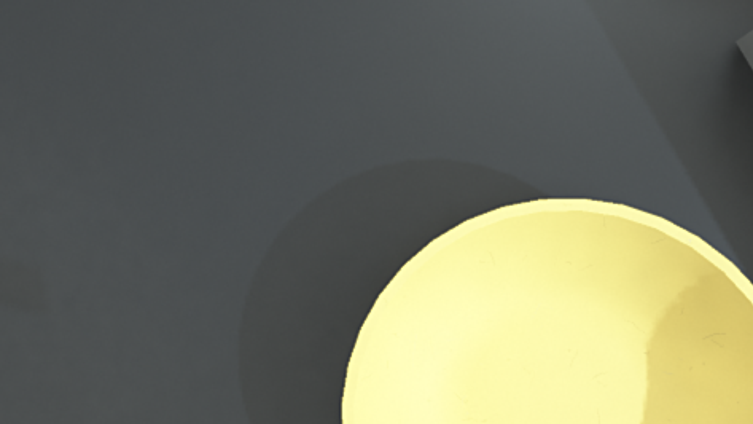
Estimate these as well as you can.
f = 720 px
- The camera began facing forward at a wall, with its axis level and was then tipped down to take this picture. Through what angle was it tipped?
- 84°
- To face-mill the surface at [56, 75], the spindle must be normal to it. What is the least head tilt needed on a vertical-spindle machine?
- 0°
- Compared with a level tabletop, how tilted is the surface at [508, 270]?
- 40°
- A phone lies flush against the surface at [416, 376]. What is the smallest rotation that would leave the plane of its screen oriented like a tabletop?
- 39°
